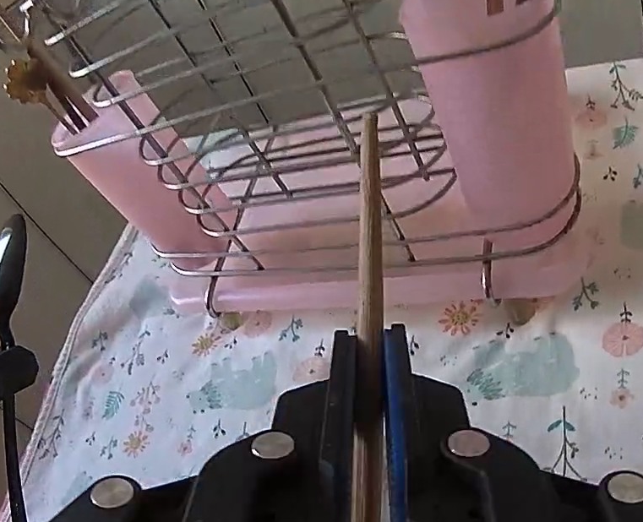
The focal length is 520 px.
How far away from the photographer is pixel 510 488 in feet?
0.226

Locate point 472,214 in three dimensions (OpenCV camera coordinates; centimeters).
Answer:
(7.0, -2.1, 23.5)

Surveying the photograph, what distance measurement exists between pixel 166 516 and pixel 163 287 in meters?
0.337

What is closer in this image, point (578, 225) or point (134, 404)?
point (578, 225)

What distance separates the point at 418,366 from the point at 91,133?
0.695 ft

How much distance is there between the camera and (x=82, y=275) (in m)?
1.078

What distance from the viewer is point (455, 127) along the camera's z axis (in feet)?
0.632

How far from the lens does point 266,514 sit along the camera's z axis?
72 millimetres

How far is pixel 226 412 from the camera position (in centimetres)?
30.5

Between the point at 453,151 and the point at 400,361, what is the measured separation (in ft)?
0.417

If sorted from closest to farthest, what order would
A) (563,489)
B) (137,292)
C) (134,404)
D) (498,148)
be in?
(563,489) → (498,148) → (134,404) → (137,292)

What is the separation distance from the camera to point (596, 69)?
320mm

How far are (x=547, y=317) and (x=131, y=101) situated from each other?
254 millimetres

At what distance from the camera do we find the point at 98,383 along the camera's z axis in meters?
0.367

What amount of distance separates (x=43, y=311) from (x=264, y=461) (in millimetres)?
1062

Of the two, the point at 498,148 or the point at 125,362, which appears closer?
the point at 498,148

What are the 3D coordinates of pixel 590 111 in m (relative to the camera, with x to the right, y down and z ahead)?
(0.188, -0.103, 0.320)

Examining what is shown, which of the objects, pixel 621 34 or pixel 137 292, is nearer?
pixel 137 292

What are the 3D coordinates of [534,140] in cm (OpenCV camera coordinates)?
(8.2, -4.6, 18.6)

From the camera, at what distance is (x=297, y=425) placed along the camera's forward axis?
0.300 feet

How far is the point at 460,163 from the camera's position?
0.212 metres

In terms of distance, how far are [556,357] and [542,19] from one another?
0.538 feet

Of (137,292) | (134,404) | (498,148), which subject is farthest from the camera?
(137,292)
